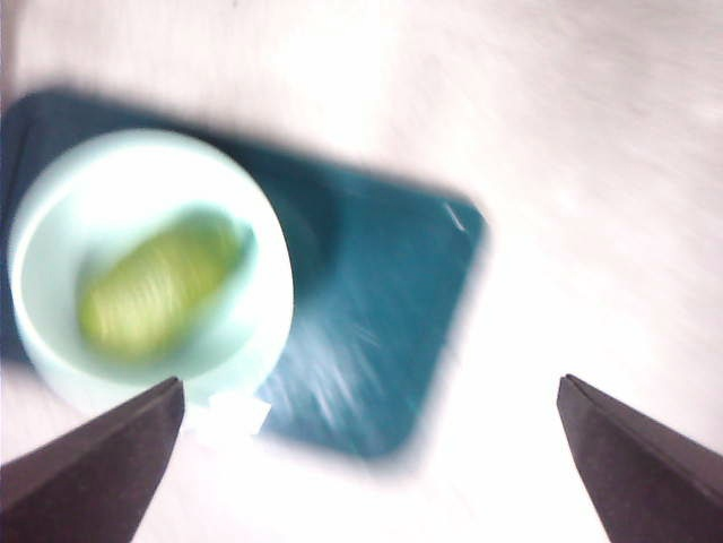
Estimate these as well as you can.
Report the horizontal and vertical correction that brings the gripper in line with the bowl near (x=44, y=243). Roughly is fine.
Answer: 0.14 m left, then 0.00 m up.
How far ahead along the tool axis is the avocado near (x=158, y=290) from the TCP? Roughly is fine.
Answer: 0.11 m.
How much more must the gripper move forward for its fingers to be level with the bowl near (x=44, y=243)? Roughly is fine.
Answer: 0.11 m.
